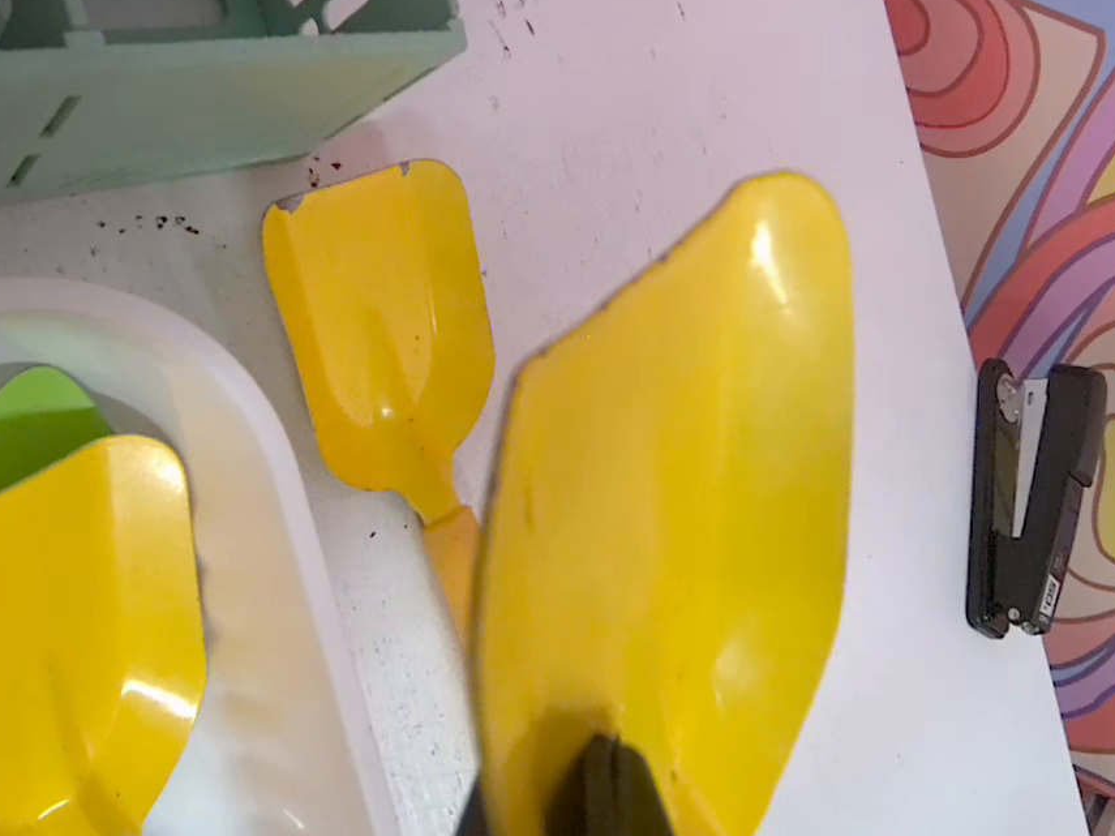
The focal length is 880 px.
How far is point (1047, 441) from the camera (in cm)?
51.2
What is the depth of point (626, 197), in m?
0.36
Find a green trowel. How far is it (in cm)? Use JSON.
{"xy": [41, 415], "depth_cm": 20.0}
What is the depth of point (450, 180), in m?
0.28
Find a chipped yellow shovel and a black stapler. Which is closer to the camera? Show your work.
Chipped yellow shovel: pixel (48, 583), depth ≈ 18.2 cm
Black stapler: pixel (1013, 528), depth ≈ 50.8 cm
Compare the depths: 18.2 < 50.8
Closer to the camera: chipped yellow shovel
